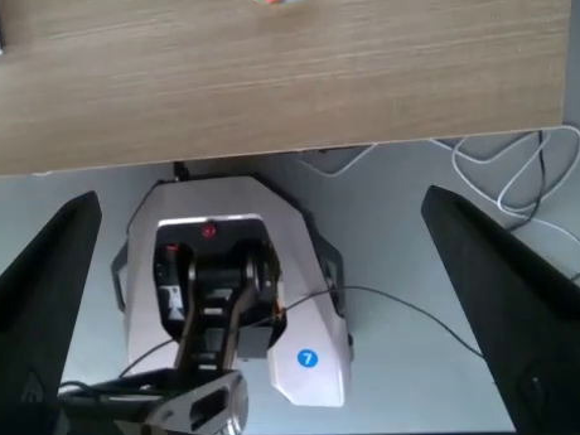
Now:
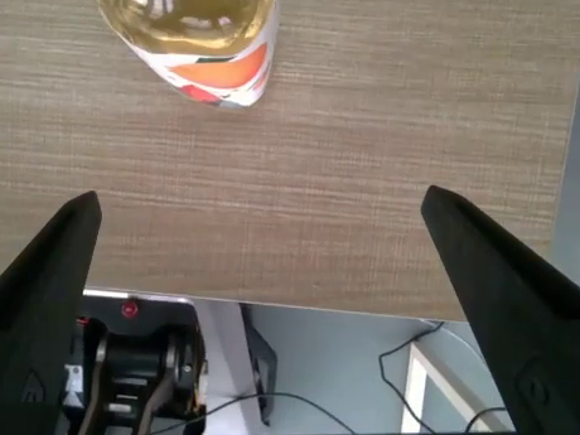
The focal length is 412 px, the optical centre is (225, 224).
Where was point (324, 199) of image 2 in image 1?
[374, 57]
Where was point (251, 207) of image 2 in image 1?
[319, 75]
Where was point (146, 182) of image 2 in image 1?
[241, 73]
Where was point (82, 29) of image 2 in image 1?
out of view
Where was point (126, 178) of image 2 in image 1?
[226, 73]
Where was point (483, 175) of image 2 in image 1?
[502, 10]
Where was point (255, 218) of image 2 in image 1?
[323, 83]
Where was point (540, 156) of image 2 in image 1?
out of view
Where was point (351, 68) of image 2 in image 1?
out of view
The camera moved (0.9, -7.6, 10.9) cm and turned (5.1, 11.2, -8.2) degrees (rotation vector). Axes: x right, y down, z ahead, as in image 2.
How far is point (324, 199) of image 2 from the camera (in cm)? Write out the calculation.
Match in image 1: (374, 57)
Lens distortion: small
With the camera's turn undone = (374, 57) rotated by (-5.1, -11.2, 8.2) degrees = (303, 121)
Parallax in y = 121 − 199 = -78 px
Pixels from centre = 121 − 224 = -103 px
Depth = (focal length × move down − pixels from centre × move ahead) / parallax = (412 × (-7.6) − (-103) × 10.9) / (-78) = (-3131.2 − (-1122.7)) / (-78) = -2008.5 / (-78) = 25.8 cm
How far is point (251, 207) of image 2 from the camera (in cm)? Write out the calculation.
Match in image 1: (319, 75)
Lens distortion: small
With the camera's turn undone = (319, 75) rotated by (-5.1, -11.2, 8.2) degrees = (252, 127)
Parallax in y = 127 − 207 = -80 px
Pixels from centre = 127 − 224 = -97 px
Depth = (focal length × move down − pixels from centre × move ahead) / parallax = (412 × (-7.6) − (-97) × 10.9) / (-80) = (-3131.2 − (-1057.3)) / (-80) = -2073.9 / (-80) = 25.9 cm
